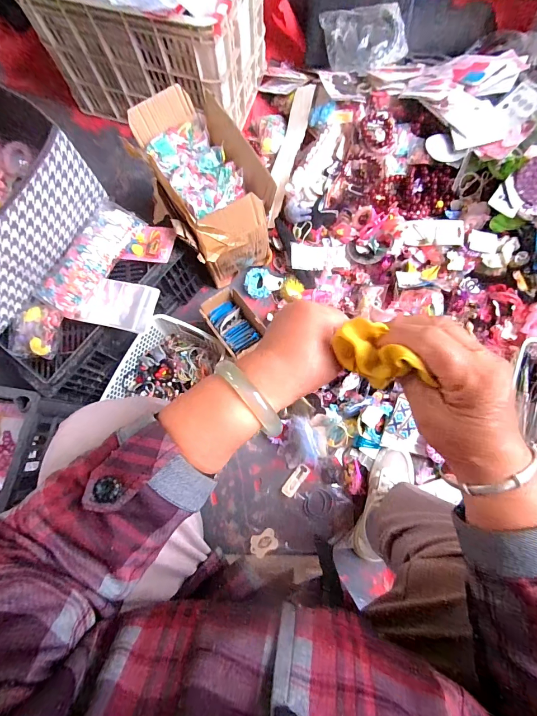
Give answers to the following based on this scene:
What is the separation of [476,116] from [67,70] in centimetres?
102.8

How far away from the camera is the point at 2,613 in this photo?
19.1 cm

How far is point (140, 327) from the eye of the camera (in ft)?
2.105

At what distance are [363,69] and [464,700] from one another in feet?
3.941

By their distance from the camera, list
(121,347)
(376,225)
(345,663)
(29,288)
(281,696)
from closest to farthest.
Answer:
(281,696), (345,663), (29,288), (121,347), (376,225)

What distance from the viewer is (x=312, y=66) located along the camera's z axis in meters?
1.008

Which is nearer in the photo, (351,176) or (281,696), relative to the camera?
(281,696)

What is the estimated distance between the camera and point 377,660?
0.744 feet

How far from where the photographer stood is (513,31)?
2.942ft

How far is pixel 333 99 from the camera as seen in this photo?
0.831 metres

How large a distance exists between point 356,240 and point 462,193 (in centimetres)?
28.4

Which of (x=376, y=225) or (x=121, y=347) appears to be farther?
(x=376, y=225)

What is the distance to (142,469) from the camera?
0.235 metres

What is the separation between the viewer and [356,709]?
0.191 m

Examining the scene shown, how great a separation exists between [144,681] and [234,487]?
0.572 meters

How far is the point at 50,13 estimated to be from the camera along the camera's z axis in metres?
0.745

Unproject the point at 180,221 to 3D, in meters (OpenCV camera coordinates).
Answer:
(-0.170, -0.264, 0.653)

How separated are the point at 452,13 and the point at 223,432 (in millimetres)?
1326

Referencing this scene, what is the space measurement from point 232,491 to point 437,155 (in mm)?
913

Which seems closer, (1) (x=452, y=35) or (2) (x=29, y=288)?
(2) (x=29, y=288)

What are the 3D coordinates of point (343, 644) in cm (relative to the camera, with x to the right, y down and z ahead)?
(5.1, 19.3, 22.7)

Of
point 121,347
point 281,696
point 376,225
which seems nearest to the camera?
point 281,696

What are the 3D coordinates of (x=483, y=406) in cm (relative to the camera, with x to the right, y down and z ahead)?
(13.0, 2.9, 20.3)
